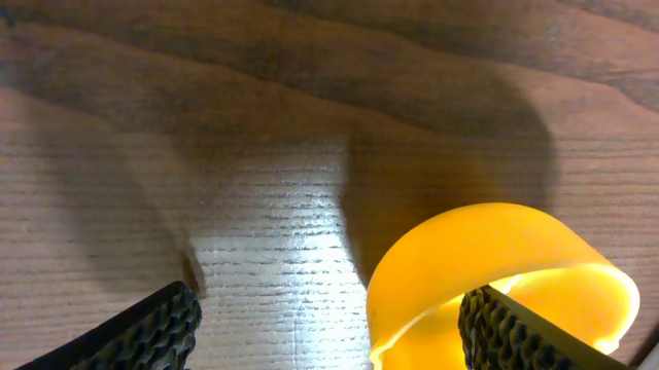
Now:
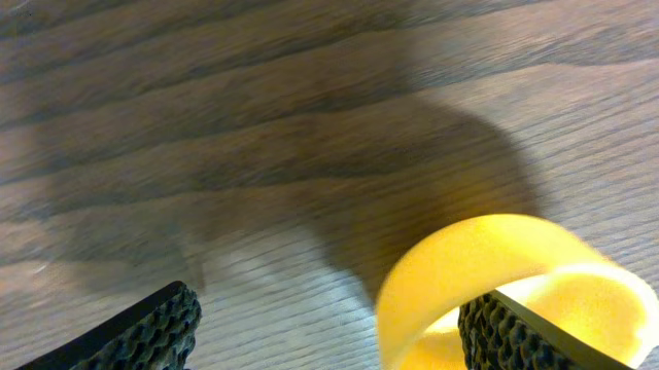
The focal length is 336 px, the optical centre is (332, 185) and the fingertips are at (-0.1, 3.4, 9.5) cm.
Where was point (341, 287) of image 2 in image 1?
[340, 250]
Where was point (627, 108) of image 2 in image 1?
[641, 155]
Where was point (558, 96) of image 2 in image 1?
[604, 121]
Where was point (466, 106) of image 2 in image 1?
[535, 97]
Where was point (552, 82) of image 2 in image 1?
[607, 107]
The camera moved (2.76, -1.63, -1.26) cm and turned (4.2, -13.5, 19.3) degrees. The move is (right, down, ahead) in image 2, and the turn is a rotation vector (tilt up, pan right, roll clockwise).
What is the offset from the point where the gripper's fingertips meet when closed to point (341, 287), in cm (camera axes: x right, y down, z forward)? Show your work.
Match in image 1: (340, 250)
Lens distortion: small
Without the rotation = (340, 250) rotated by (-4.2, 13.5, -19.3) degrees = (448, 258)
Disparity in x = 448 - 341 = 107 px
Pixels from centre = 448 - 332 = 116 px
Depth = (focal length * move right - pixels from centre * move ahead) / disparity = (336 * 2.76 - 116 * (-1.26)) / 107 = (927.36 - (-146.16)) / 107 = 1073.52 / 107 = 10.0 cm
Right of the camera = (x - centre x) * depth / focal length = (341 - 332) * 10.0 / 336 = 0.3 cm
Down from the camera = (y - centre y) * depth / focal length = (287 - 185) * 10.0 / 336 = 3.0 cm
From the fingertips = (right, down, depth) - fingertips = (0.3, 3.0, 10.0) - (-0.1, 3.4, 9.5) = (0.4, -0.4, 0.5) cm
Is that point where the fingertips would close? maybe
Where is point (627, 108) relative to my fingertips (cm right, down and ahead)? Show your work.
Match in image 1: (641, 155)
Lens distortion: small
Without the rotation = (641, 155) rotated by (-4.2, 13.5, -19.3) degrees = (786, 30)
Disparity in x = 786 - 627 = 159 px
Pixels from centre = 786 - 332 = 454 px
Depth = (focal length * move right - pixels from centre * move ahead) / disparity = (336 * 2.76 - 454 * (-1.26)) / 159 = (927.36 - (-572.04)) / 159 = 1499.4 / 159 = 9.4 cm
Right of the camera = (x - centre x) * depth / focal length = (627 - 332) * 9.4 / 336 = 8.3 cm
Down from the camera = (y - centre y) * depth / focal length = (108 - 185) * 9.4 / 336 = -2.2 cm
From the fingertips = (right, down, depth) - fingertips = (8.3, -2.2, 9.4) - (-0.1, 3.4, 9.5) = (8.4, -5.6, -0.1) cm
Is that point where the fingertips would close? no
